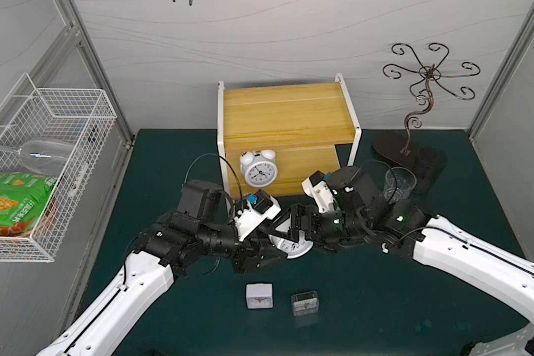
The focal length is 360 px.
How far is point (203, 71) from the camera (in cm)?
107.8
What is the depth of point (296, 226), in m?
0.638
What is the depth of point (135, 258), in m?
0.518
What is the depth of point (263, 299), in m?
0.843
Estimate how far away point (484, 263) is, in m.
0.476
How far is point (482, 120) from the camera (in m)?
1.206
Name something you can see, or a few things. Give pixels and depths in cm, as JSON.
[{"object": "dark metal jewelry stand", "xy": [426, 164], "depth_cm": 100.6}]
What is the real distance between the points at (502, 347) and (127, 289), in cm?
56.5
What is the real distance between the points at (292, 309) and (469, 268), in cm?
46.7
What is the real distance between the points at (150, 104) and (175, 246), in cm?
75.5
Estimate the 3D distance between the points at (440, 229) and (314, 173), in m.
0.276
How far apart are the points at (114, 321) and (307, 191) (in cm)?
39.1
